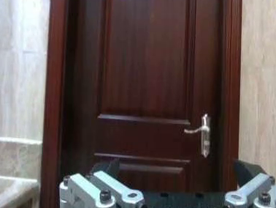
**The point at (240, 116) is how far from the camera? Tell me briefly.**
37.4 in from the camera.

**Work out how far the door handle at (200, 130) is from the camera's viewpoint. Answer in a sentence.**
I'd estimate 41.4 in.

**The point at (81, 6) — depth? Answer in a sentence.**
It's about 44.4 in away.

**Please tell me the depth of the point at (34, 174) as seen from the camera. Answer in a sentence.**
It's roughly 40.8 in from the lens.

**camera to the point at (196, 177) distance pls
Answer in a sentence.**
That's 42.0 in.

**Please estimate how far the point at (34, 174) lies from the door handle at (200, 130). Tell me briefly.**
Estimated: 28.2 in.

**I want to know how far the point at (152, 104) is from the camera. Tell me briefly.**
Maybe 43.0 in.

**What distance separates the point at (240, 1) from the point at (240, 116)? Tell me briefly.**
Roughly 14.2 in in a straight line.

